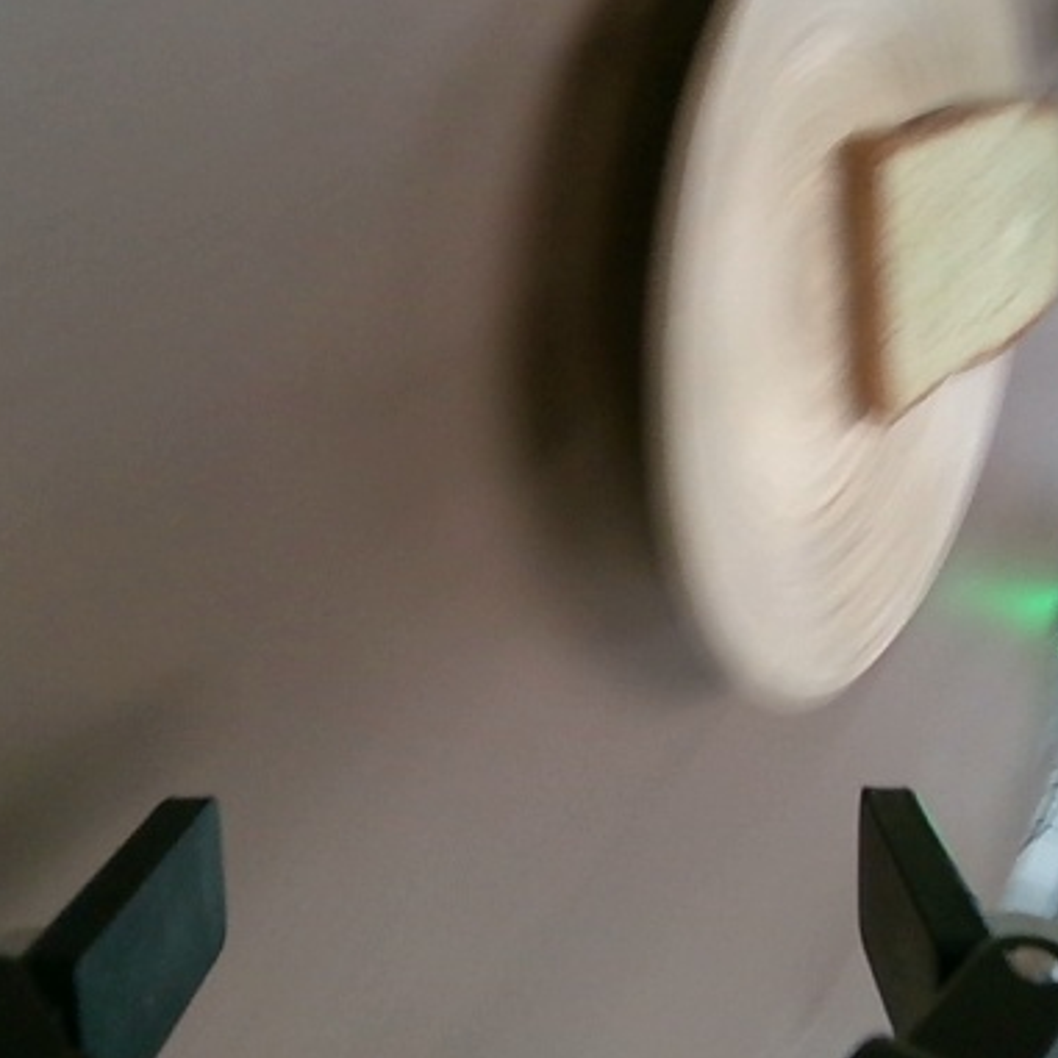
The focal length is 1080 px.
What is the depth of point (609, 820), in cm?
36.8
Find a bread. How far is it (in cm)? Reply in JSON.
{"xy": [967, 192], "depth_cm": 43.9}
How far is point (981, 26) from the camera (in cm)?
46.2
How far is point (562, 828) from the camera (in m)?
0.34
